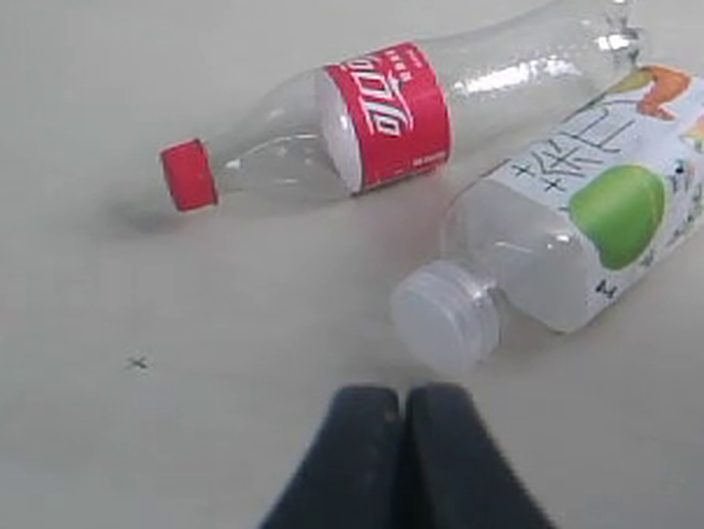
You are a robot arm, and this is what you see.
I need the actual distance from the point at <684, 360> to the point at <61, 103>, not the on-screen one.
38.8 centimeters
How far away does the point at <36, 24> sit from the point where this was shot?
74.8 centimeters
Range to the point at <29, 224>?
57.7 centimeters
Depth to the point at <684, 360>, please.
45.6 centimeters
Out of the point at <516, 378> and the point at <663, 33>, which is closer in?
the point at <516, 378>
the depth at the point at <61, 103>?
66.6 centimeters
